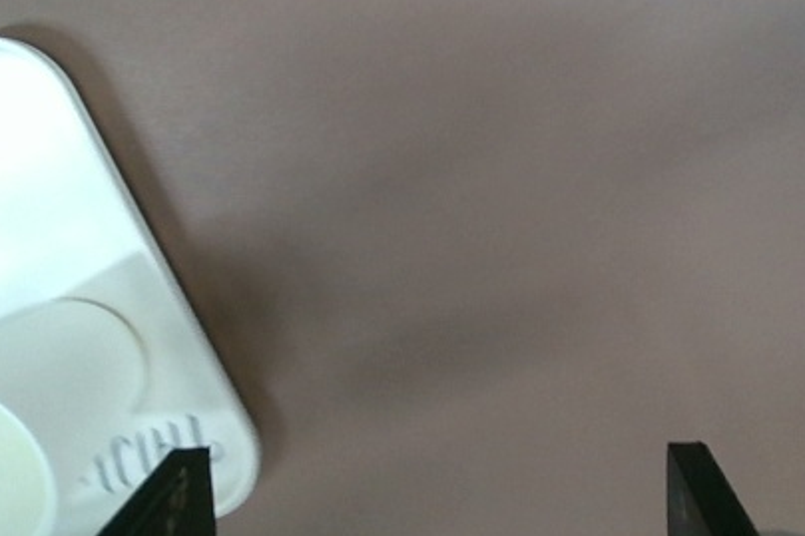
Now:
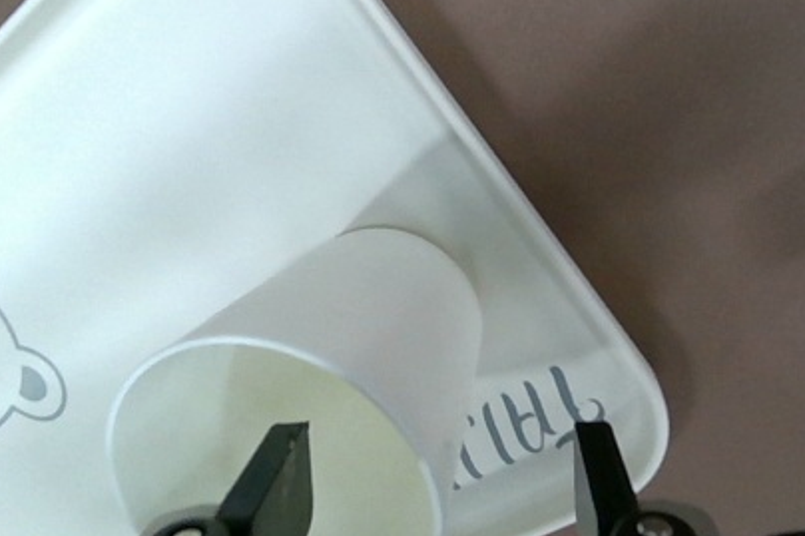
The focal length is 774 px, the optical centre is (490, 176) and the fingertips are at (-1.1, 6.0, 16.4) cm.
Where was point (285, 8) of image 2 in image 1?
[43, 146]
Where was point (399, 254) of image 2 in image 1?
[89, 326]
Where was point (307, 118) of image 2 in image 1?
[46, 219]
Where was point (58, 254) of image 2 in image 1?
out of view
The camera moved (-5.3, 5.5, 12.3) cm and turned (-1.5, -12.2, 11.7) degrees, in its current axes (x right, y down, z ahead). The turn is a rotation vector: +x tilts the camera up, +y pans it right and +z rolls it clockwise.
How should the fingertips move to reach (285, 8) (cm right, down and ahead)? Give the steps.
In image 1: (43, 146)
Lens distortion: small
With the camera's turn undone = (43, 146) rotated by (1.5, 12.2, -11.7) degrees = (241, 197)
Shift in y = 197 − 8 = 189 px
Pixels from centre = 197 − 176 = 21 px
Depth = (focal length × move down − pixels from centre × move ahead) ÷ shift = (774 × 5.5 − 21 × 12.3) ÷ 189 = (4257 − 258.3) ÷ 189 = 3998.7 ÷ 189 = 21.2 cm
Right of the camera = (x − centre x) × depth ÷ focal length = (285 − 490) × 21.2 ÷ 774 = -5.6 cm
Down from the camera = (y − centre y) × depth ÷ focal length = (8 − 176) × 21.2 ÷ 774 = -4.6 cm
Offset = (right, down, depth) − fingertips = (-5.6, -4.6, 21.2) − (-1.1, 6.0, 16.4) = (-4.5, -10.6, 4.8) cm
Would the fingertips close on that exact spot? no
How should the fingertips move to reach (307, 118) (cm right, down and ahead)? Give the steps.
In image 1: (46, 219)
Lens distortion: small
With the camera's turn undone = (46, 219) rotated by (1.5, 12.2, -11.7) degrees = (257, 261)
Shift in y = 261 − 118 = 143 px
Pixels from centre = 261 − 176 = 85 px
Depth = (focal length × move down − pixels from centre × move ahead) ÷ shift = (774 × 5.5 − 85 × 12.3) ÷ 143 = (4257 − 1045.5) ÷ 143 = 3211.5 ÷ 143 = 22.5 cm
Right of the camera = (x − centre x) × depth ÷ focal length = (307 − 490) × 22.5 ÷ 774 = -5.3 cm
Down from the camera = (y − centre y) × depth ÷ focal length = (118 − 176) × 22.5 ÷ 774 = -1.7 cm
Offset = (right, down, depth) − fingertips = (-5.3, -1.7, 22.5) − (-1.1, 6.0, 16.4) = (-4.2, -7.7, 6.1) cm
Would the fingertips close on that exact spot? no
